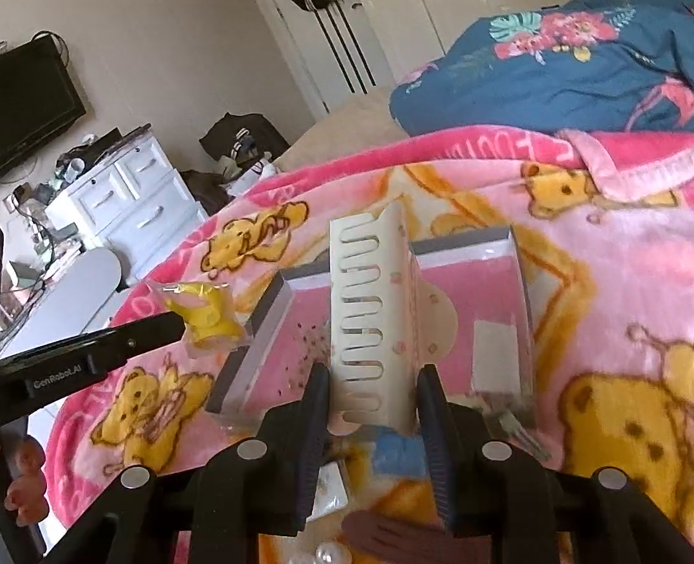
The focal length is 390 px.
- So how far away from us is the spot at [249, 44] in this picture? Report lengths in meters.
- 2.664 m.
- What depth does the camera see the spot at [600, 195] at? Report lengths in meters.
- 0.394 m.
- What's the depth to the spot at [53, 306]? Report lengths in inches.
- 40.5 in.
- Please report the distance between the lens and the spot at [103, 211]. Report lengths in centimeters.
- 128.5 cm.
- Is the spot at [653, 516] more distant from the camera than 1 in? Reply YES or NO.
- YES.
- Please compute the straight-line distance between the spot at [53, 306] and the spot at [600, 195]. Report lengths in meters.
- 1.452 m.
